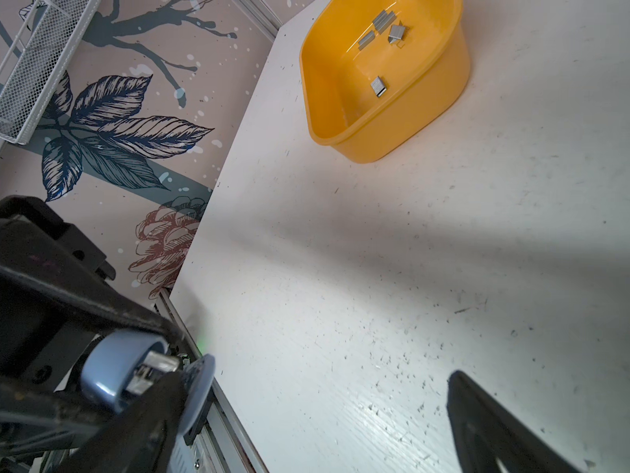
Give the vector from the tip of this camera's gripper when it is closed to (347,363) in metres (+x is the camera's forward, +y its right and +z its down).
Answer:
(0.147, 0.031, 0.059)

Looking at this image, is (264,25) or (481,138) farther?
(264,25)

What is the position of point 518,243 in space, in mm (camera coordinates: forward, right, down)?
(180, 138, 4)

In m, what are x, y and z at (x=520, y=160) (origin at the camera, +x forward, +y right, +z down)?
(0.194, 0.151, -0.052)

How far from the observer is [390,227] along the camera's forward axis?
0.26 meters

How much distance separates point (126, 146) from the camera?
597mm

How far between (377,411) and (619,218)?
0.641 feet

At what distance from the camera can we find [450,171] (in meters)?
0.23

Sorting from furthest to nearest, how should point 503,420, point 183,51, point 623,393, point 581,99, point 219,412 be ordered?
point 183,51, point 219,412, point 581,99, point 623,393, point 503,420

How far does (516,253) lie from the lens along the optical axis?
0.18m

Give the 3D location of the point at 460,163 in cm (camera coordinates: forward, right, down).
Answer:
(22.6, 12.5, -5.9)

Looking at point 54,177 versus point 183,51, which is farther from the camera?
point 183,51

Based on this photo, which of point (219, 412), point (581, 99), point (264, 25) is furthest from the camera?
point (264, 25)

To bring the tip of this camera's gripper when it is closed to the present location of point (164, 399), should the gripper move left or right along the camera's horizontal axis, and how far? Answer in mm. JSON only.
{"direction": "left", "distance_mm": 46}

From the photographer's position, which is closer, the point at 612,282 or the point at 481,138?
the point at 612,282

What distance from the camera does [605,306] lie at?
0.14 metres

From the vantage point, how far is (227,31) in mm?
679

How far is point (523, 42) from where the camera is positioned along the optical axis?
0.721ft

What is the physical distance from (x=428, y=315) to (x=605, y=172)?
0.448 ft

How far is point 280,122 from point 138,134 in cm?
35.4

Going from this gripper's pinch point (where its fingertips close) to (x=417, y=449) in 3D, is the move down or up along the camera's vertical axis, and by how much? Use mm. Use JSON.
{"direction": "down", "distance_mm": 88}

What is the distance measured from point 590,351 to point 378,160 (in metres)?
0.22

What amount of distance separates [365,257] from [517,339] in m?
0.13

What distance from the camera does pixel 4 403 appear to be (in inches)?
3.11

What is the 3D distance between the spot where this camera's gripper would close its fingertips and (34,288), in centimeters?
11.1

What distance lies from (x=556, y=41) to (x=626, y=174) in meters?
0.12

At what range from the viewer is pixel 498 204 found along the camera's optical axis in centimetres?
19.6
